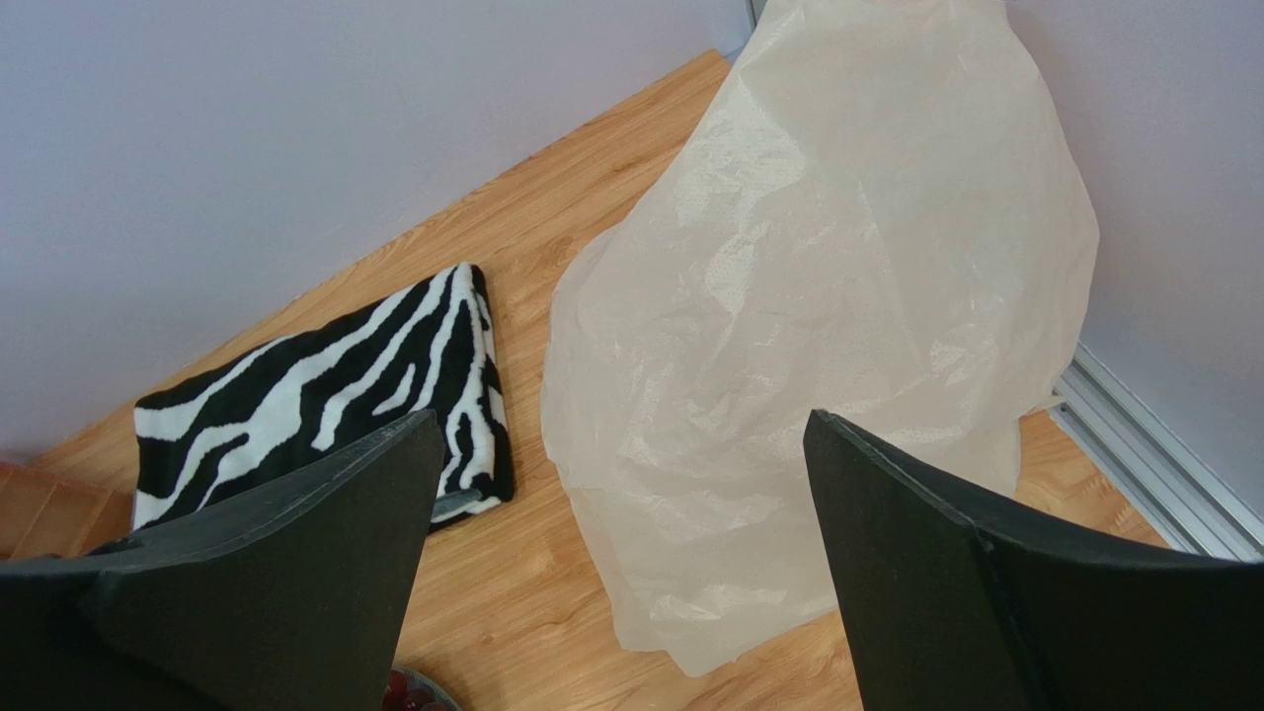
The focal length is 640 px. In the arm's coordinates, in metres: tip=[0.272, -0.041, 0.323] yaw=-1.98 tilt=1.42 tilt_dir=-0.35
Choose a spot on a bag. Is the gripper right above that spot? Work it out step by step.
Bag: at (832, 342)
Going straight down, the gripper lands at: (760, 578)
Gap right in the image ~ 0.052 m
Gap up in the image ~ 0.087 m
Image right, in the arm's axes = (cos(yaw), sin(yaw)) = (cos(-1.98), sin(-1.98)) = (-0.398, -0.917)
Image up, in the arm's axes = (-sin(yaw), cos(yaw)) = (0.917, -0.398)
Move = gap right * image right + gap up * image up = 0.052 * (-0.398, -0.917) + 0.087 * (0.917, -0.398) = (0.059, -0.082) m
Target = tip + move = (0.272, -0.041) + (0.059, -0.082) = (0.331, -0.123) m
Distance to move = sqrt(0.059**2 + (-0.082)**2) = 0.101 m
Lined up (within 0.02 m)? 0.101 >= 0.02, so no
